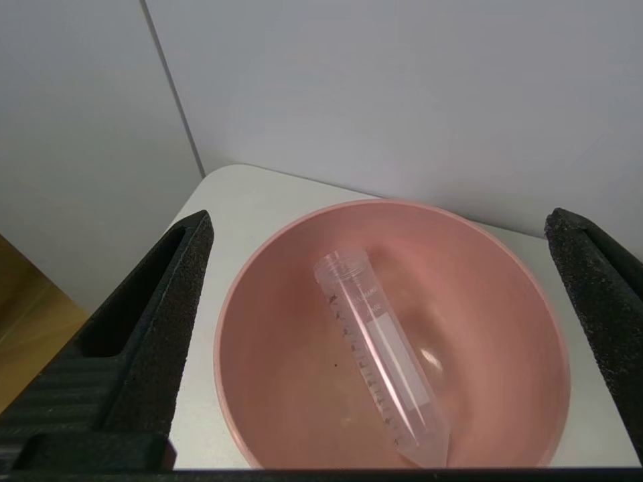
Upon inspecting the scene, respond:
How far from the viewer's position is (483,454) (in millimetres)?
190

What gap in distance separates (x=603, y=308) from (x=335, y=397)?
17.2 centimetres

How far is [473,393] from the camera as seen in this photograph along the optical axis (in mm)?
225

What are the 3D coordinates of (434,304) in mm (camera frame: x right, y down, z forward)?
(66, 37, 250)

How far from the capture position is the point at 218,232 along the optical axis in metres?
0.324

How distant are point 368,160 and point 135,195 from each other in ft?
0.849

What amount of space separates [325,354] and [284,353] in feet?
0.084

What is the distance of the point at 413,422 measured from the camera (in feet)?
0.693

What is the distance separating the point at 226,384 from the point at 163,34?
8.46 inches

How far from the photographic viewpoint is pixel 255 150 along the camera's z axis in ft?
1.090

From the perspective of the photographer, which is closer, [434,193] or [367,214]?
[367,214]

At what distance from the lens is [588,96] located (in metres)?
0.213

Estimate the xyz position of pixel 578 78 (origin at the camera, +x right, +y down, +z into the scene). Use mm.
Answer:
(129, -82, 208)

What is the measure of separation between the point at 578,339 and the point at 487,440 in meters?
0.108

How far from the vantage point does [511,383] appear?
0.201 m

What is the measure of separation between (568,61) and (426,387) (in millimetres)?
177

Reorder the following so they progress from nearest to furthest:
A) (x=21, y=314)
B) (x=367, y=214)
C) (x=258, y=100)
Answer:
(x=367, y=214) → (x=258, y=100) → (x=21, y=314)

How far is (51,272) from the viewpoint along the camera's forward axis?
29.04 inches

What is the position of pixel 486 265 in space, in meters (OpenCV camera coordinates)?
(0.085, 0.013, 0.218)

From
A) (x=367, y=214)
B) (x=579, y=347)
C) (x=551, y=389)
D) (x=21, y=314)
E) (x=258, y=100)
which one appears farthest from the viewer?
(x=21, y=314)

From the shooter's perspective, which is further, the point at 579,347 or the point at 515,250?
the point at 515,250

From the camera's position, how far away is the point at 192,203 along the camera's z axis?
1.111 ft

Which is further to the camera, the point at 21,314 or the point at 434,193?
the point at 21,314
